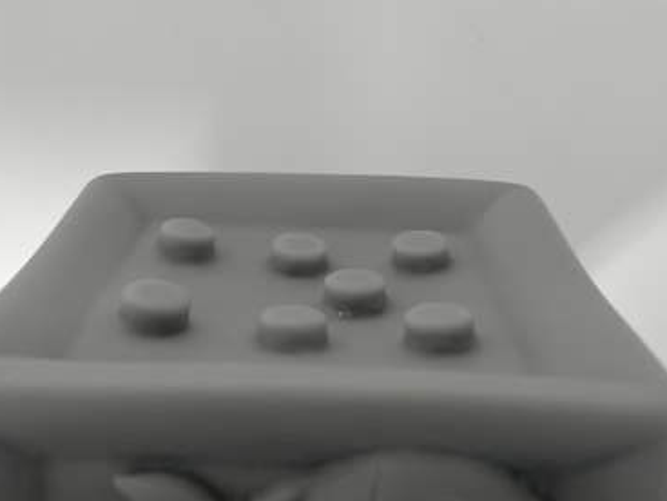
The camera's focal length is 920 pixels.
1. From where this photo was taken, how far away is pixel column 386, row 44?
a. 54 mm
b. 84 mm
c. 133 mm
c
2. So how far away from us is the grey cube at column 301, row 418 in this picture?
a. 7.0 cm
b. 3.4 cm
a
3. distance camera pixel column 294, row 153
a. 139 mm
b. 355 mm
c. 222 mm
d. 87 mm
a
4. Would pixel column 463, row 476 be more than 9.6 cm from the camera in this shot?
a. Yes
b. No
b
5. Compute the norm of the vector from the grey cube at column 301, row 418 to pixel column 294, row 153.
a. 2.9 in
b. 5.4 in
a
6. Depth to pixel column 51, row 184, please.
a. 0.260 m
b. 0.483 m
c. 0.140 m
c
